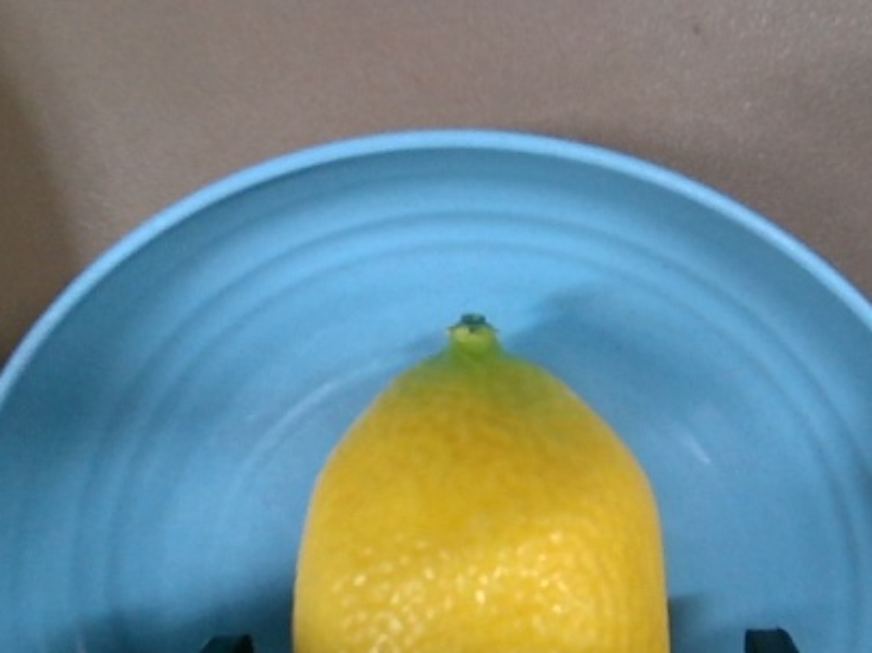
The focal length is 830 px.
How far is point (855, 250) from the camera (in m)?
0.161
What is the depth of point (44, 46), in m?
0.159
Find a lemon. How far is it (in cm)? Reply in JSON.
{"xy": [486, 604], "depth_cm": 11.0}
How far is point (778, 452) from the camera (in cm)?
15.4
